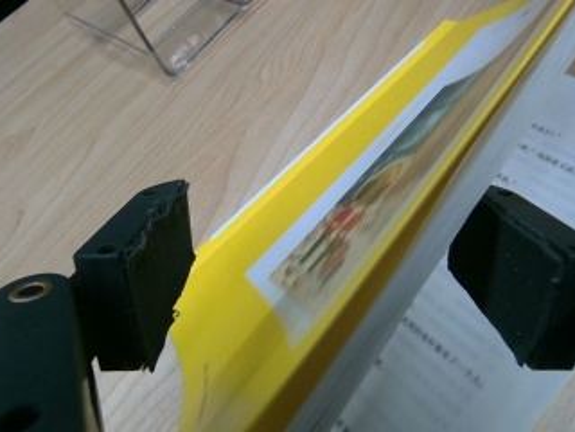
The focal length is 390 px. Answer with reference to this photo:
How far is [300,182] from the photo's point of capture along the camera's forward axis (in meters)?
0.208

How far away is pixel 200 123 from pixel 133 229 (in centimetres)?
18.4

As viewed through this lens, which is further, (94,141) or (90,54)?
(90,54)

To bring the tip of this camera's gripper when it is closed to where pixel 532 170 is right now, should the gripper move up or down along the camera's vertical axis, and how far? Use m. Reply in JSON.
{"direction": "up", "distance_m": 0.028}

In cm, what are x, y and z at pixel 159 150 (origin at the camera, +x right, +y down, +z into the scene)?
(-8.1, -4.2, 24.7)

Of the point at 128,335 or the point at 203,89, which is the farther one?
the point at 203,89

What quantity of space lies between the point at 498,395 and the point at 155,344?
0.420 feet

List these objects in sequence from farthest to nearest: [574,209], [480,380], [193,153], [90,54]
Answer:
[90,54] → [193,153] → [574,209] → [480,380]

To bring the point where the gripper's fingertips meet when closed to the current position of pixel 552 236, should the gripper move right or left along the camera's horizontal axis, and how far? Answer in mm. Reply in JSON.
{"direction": "right", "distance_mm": 37}

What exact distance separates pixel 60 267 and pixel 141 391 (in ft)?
0.300

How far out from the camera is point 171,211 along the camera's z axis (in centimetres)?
9.1

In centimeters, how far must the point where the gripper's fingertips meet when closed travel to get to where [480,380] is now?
8.8

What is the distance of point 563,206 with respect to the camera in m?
0.167

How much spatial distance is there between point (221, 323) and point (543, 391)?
0.130 m

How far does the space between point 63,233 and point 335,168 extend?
6.49 inches

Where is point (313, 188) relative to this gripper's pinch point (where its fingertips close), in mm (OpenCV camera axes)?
(1, -21, 91)

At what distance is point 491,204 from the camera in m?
0.085

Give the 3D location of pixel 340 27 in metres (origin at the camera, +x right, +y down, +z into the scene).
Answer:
(0.036, -0.127, 0.261)

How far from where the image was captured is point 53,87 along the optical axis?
0.312m

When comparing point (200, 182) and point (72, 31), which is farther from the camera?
point (72, 31)

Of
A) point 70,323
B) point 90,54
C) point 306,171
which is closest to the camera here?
point 70,323

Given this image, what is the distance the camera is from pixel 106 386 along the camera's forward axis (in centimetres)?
18.2

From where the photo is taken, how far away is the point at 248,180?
218 millimetres

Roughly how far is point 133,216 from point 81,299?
2.0 centimetres

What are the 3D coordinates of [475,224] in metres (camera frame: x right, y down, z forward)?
(0.044, 0.002, 0.090)

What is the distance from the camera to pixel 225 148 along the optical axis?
23.4 cm

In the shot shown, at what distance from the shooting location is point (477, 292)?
91 millimetres
